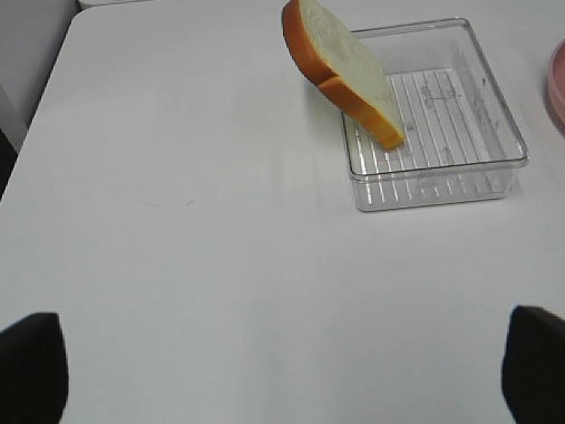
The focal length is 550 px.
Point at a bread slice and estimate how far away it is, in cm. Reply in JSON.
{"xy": [329, 55], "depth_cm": 43.3}
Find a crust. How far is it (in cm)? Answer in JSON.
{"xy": [302, 51], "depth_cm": 41.8}
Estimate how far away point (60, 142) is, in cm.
53.8
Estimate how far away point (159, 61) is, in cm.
60.9
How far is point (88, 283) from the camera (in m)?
0.429
